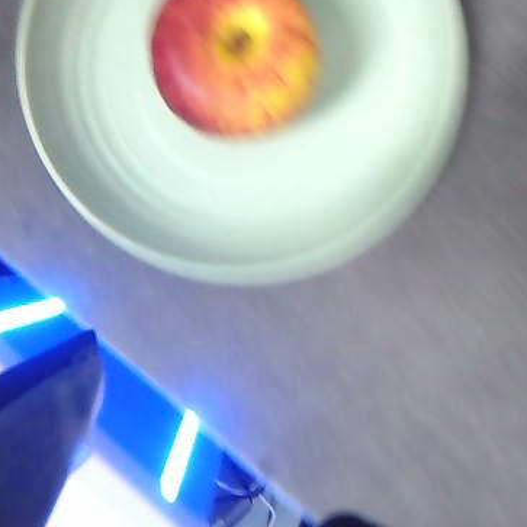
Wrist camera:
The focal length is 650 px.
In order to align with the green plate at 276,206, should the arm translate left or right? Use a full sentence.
The side of the gripper that the green plate at 276,206 is on is the left.

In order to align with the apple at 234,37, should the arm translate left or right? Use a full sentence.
The side of the gripper that the apple at 234,37 is on is the left.

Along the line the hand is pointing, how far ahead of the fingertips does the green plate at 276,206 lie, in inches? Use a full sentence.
Moving straight along its axis, the tool tip reaches the level of the green plate at 276,206 after 7.4 inches.

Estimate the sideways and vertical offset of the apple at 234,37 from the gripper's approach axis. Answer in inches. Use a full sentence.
To line the gripper up with the apple at 234,37 in its own frame, it should move 1.5 inches left and 1.9 inches up.

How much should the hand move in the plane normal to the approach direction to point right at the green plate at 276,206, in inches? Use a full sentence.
To line the gripper up with the green plate at 276,206 in its own frame, it should move 1.1 inches left and 1.4 inches down.

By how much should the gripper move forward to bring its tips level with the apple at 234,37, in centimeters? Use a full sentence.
Only counting the approach direction, the apple at 234,37 is forward of the fingertip plane by 14.7 centimeters.

